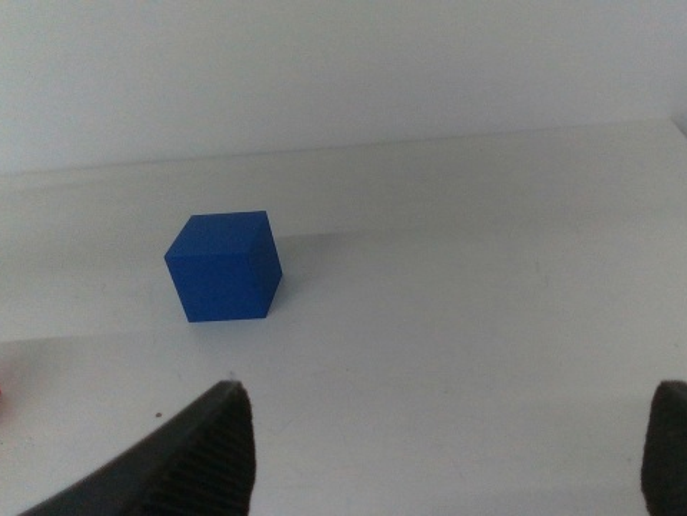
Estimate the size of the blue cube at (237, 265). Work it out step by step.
Real size: about 7.3 cm
Edges: (170, 270), (280, 263)
Size in the image = sqrt((280 - 170)^2 + (270 - 263)^2) = 110 px
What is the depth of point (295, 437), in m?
0.328
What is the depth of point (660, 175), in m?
0.537
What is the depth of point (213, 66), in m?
0.617
